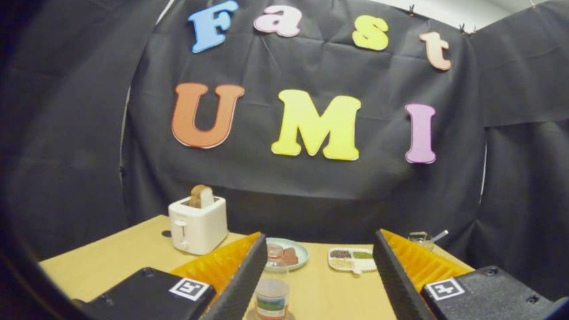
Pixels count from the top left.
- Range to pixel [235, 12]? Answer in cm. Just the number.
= 92
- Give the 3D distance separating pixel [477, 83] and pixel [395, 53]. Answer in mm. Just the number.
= 565
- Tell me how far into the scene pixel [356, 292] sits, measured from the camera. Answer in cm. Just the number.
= 43
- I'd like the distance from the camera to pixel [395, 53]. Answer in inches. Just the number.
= 35
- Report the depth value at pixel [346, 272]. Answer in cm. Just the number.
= 53
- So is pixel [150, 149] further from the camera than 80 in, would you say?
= Nope
